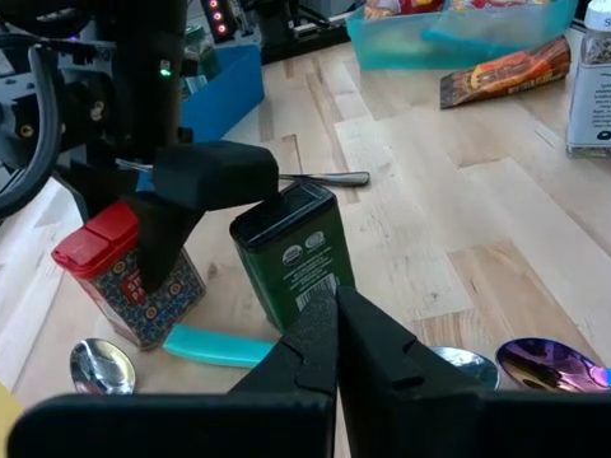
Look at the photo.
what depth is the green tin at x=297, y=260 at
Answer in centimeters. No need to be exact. approx. 23 cm
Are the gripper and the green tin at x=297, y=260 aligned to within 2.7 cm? no
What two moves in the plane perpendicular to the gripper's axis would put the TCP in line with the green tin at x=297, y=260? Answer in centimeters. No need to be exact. left by 1 cm; down by 4 cm
